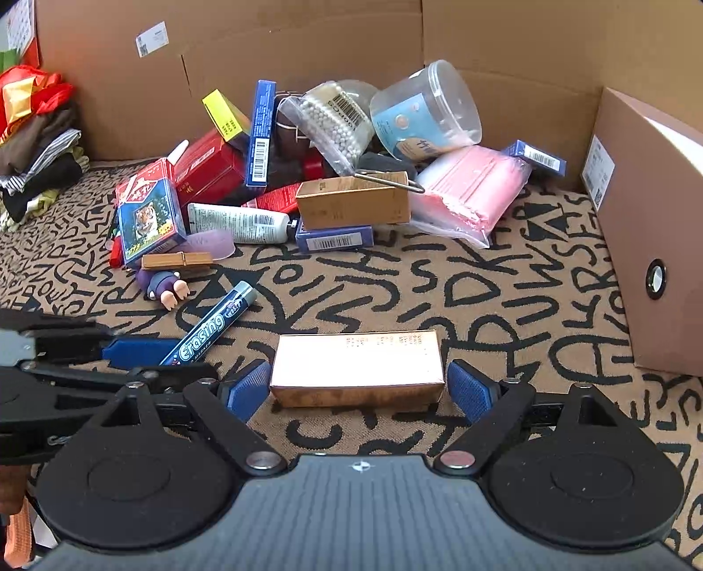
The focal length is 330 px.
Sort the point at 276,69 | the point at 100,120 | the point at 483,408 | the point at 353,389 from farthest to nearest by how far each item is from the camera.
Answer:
the point at 100,120
the point at 276,69
the point at 353,389
the point at 483,408

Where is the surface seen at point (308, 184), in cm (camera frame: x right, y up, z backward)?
(-3.2, 7.6, -24.0)

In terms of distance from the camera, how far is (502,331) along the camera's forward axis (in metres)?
0.184

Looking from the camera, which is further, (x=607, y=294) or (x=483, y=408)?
(x=607, y=294)

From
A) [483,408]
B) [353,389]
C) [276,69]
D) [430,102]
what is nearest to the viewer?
[483,408]

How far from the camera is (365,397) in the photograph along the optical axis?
0.130 meters

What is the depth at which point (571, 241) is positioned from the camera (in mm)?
240

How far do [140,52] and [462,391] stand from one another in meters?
0.610

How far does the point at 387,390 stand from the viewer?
0.126 metres

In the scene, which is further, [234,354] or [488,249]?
[488,249]

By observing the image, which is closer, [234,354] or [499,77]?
[234,354]

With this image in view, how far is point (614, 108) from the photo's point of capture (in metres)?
0.202

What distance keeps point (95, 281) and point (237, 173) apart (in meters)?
0.184

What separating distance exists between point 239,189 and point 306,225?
0.097 meters

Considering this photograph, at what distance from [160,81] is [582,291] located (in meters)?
0.603

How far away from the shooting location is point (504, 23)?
22.7cm

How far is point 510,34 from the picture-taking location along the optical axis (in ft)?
0.766

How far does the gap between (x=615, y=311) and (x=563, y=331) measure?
0.185 feet

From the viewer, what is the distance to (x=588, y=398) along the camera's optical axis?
0.072 m

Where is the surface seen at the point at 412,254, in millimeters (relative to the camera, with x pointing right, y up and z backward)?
(45, 23, -241)

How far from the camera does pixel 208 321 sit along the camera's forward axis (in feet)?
0.621

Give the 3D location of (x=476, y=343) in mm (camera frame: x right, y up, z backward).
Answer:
(72, -34, -180)

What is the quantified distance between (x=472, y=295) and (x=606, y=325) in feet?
0.331
